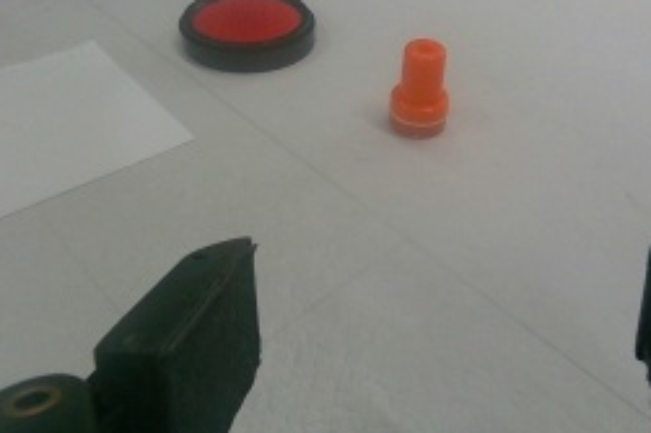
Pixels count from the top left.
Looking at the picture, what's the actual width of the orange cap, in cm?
Edge to edge, the orange cap spans 2.1cm.
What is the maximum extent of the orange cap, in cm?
In the real world, the longest dimension of the orange cap is about 4.0cm.
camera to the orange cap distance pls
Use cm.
From where the picture was taken, the orange cap is about 24.0cm away.
